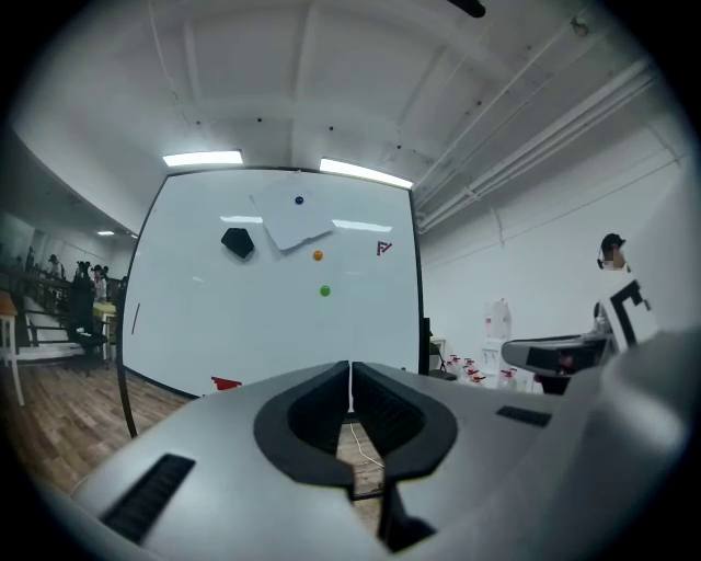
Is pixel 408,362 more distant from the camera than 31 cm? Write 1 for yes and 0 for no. 1
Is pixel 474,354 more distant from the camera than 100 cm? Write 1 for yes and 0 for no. 1
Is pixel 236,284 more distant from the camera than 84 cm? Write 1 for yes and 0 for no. 0
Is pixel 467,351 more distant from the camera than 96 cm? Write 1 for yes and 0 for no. 1
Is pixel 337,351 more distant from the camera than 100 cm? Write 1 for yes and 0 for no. 0
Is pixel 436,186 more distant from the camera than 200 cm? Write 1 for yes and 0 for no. 1
